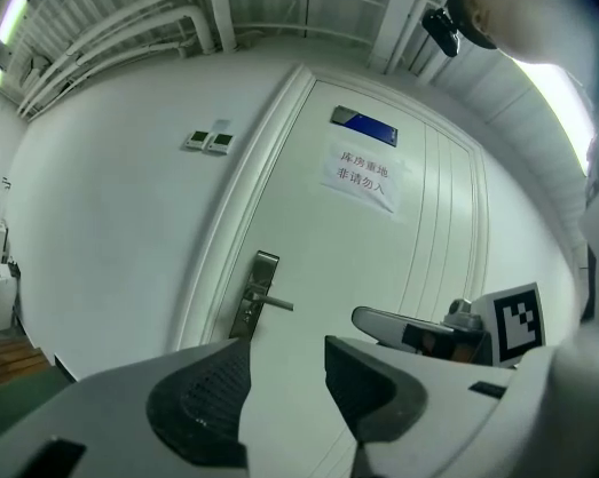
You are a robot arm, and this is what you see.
Camera distance of point x=422, y=245? [centimeters] Answer: The scene depth at point x=422, y=245 is 56.8 centimeters.
How far into the scene is point x=220, y=106, counting from the camera? [centimeters] Answer: Looking through the camera, point x=220, y=106 is about 62.5 centimeters away.
Point x=234, y=214 is how far from point x=140, y=303? [centimeters] Answer: Taking depth into account, point x=140, y=303 and point x=234, y=214 are 47.7 centimeters apart.
Compute the depth of point x=190, y=281 in camera coordinates. [centimeters] Answer: From the look of it, point x=190, y=281 is 46.2 centimeters from the camera.
From the camera's point of view, which is nearer: point x=363, y=192 or point x=415, y=333? Answer: When point x=363, y=192 and point x=415, y=333 are compared by distance to the camera, the closer is point x=415, y=333.
